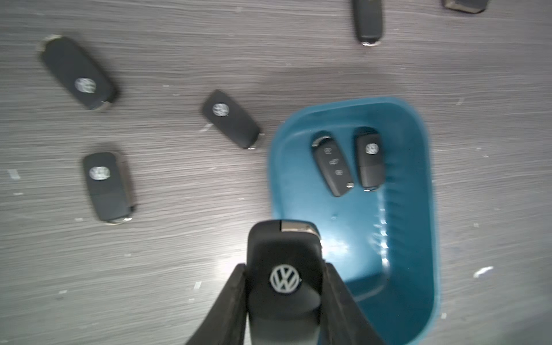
A gripper closing on the black plastic car key near [328, 156] needs an opening of about 1.2 inches.
The object referred to as the black VW car key fob near [106, 177] is roughly 2.7 inches long.
Judging from the image, the black plastic car key near [328, 156] is about 2.6 inches long.
The depth of the black VW car key fob near [106, 177] is 7.4 inches.
